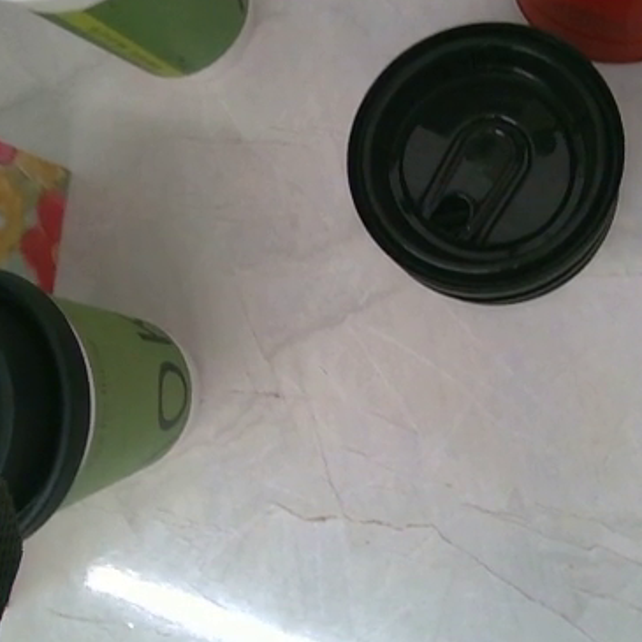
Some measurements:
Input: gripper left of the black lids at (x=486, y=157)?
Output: Yes
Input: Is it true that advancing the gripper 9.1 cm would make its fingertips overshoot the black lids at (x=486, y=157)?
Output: No
